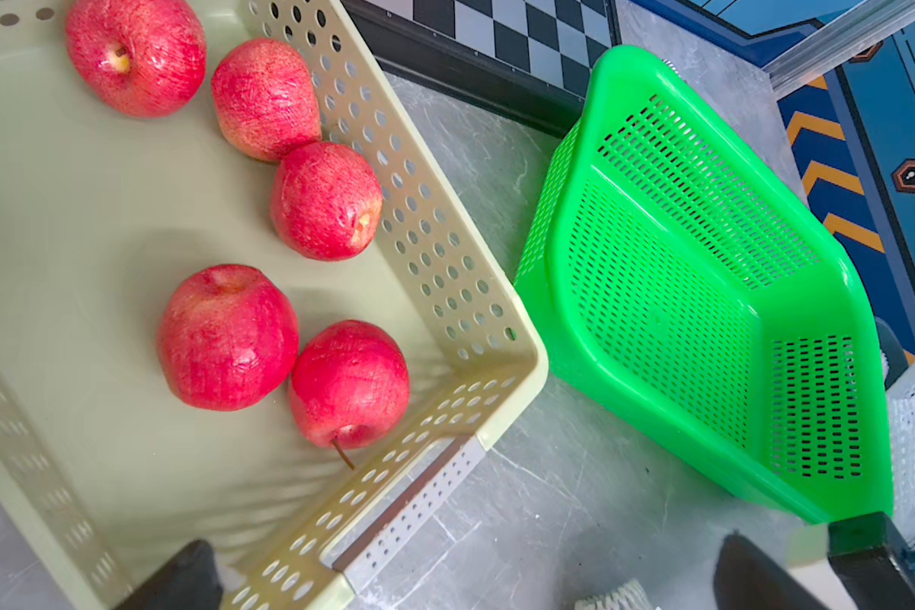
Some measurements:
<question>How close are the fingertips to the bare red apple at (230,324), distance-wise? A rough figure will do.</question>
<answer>about 16 centimeters</answer>
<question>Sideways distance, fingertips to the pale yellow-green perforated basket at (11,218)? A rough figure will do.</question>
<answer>21 centimeters left</answer>
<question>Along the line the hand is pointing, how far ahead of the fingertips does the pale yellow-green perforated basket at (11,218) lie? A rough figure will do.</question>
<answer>about 16 centimeters</answer>
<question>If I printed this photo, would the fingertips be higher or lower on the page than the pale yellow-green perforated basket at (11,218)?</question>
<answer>lower</answer>
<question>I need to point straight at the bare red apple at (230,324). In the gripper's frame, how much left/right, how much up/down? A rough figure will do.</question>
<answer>10 centimeters left / 3 centimeters down</answer>
